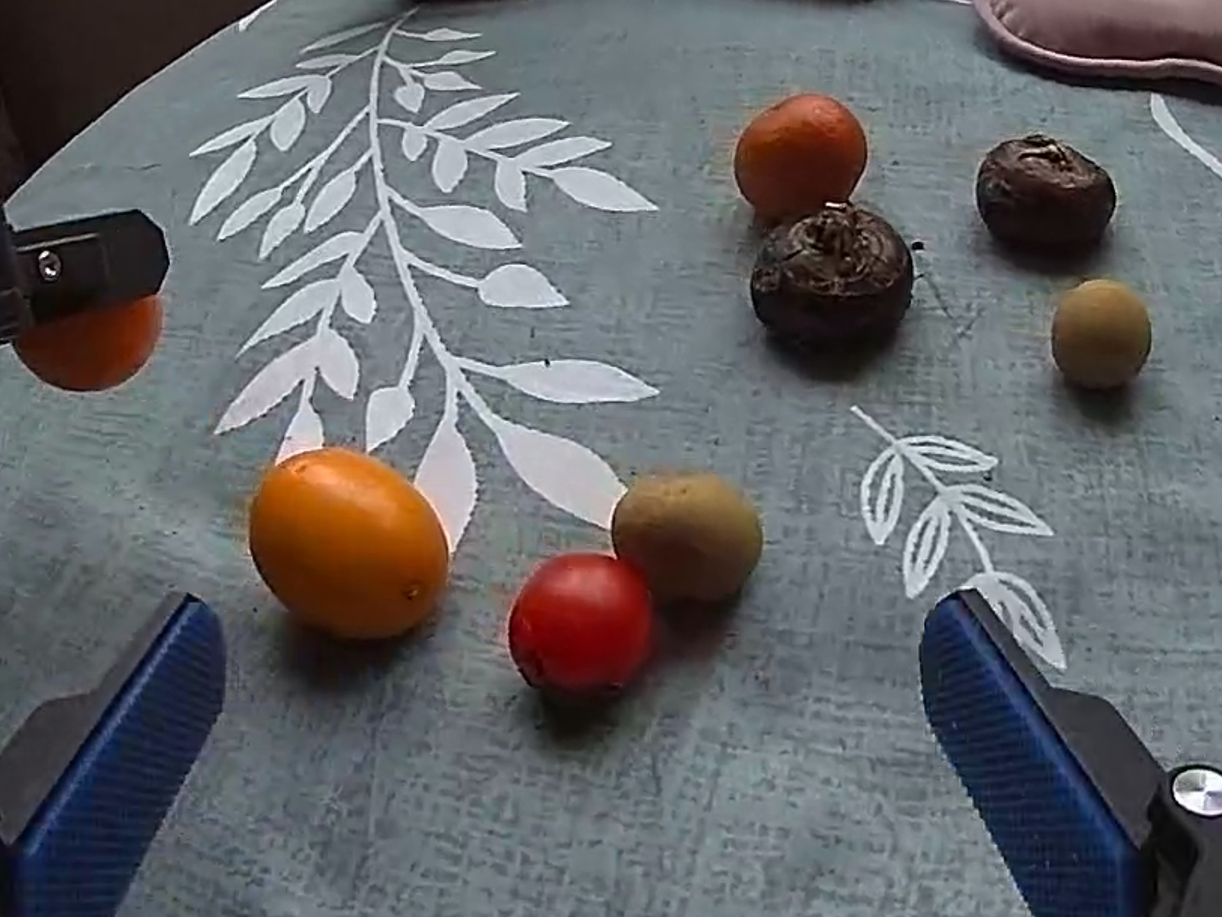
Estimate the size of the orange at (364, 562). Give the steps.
Actual span ≈ 4.3 cm
Edges: (272, 470), (422, 620)
Span in the image = √((422 − 272)² + (620 − 470)²) = 212 px
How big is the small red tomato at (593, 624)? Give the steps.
Actual span ≈ 2.6 cm
Edges: (508, 624), (653, 624)
Span in the image = 653 − 508 = 145 px
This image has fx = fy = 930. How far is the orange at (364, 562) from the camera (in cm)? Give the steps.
Depth = focal length × actual span ÷ span in the image = 930 × 4.3 ÷ 212 = 18.9 cm
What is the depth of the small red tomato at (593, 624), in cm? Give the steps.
Depth = focal length × actual span ÷ span in the image = 930 × 2.6 ÷ 145 = 16.7 cm
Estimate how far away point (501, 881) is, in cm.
14.0
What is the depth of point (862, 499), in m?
0.190
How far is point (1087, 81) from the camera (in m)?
0.293
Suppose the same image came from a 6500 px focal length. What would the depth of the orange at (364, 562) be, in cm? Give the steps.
Depth = focal length × actual span ÷ span in the image = 6500 × 4.3 ÷ 212 = 131.8 cm
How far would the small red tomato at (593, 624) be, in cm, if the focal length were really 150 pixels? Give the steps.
Depth = focal length × actual span ÷ span in the image = 150 × 2.6 ÷ 145 = 2.7 cm
